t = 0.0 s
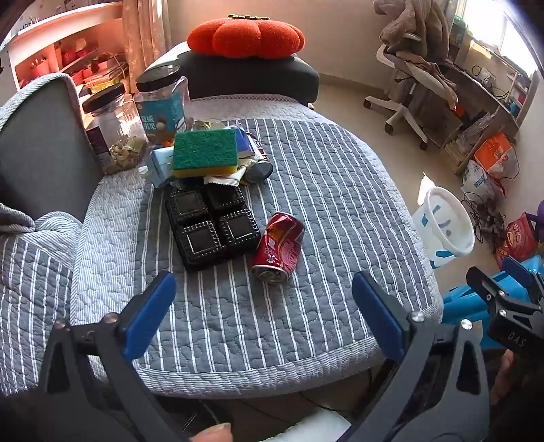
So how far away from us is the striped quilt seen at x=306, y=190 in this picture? 37 centimeters.
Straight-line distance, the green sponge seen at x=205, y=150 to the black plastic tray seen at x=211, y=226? 10 centimeters.
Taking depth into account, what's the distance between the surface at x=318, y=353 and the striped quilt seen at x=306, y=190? 27 centimeters.
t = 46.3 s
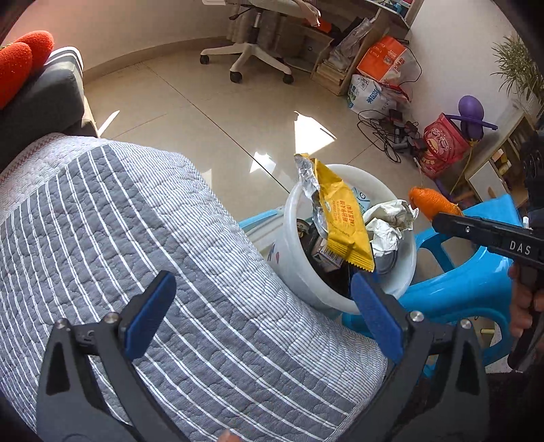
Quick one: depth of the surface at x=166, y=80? 82 centimeters.
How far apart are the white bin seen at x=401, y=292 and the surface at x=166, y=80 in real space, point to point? 119 centimeters.
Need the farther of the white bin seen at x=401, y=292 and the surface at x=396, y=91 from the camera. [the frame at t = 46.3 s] The surface at x=396, y=91.
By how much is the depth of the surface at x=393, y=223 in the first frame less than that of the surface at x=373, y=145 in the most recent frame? 56 centimeters.
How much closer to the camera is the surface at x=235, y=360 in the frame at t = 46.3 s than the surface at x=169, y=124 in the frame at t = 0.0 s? 20 centimeters.
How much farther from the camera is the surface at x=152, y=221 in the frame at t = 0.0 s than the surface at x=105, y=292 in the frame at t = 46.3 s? 15 centimeters.
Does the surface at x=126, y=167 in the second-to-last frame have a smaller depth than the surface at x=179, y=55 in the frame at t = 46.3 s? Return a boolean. True
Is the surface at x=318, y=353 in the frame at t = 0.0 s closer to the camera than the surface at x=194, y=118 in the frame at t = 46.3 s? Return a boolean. True
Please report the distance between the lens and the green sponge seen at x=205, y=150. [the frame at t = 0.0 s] 26 centimeters.
